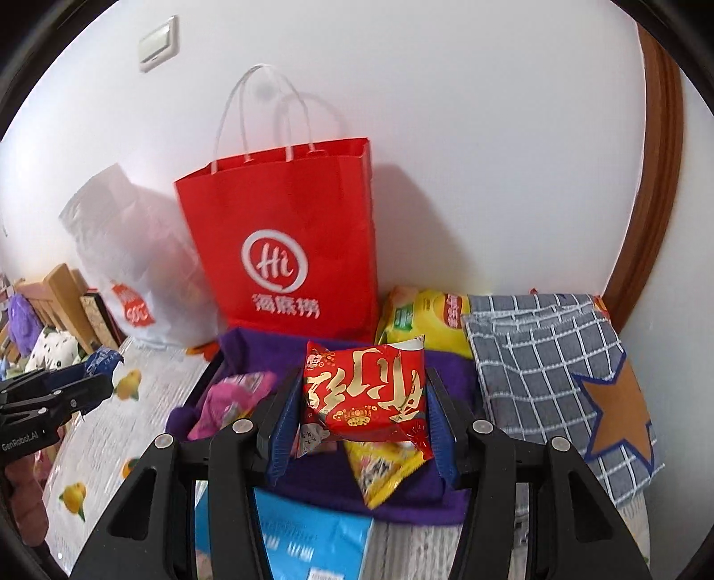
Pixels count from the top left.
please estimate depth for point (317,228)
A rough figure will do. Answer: Looks like 0.27 metres.
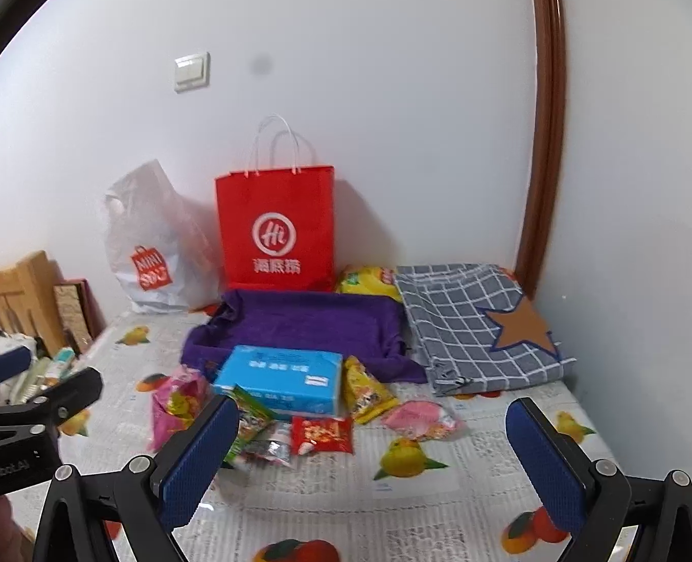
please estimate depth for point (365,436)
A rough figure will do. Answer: Looks like 0.35 metres.
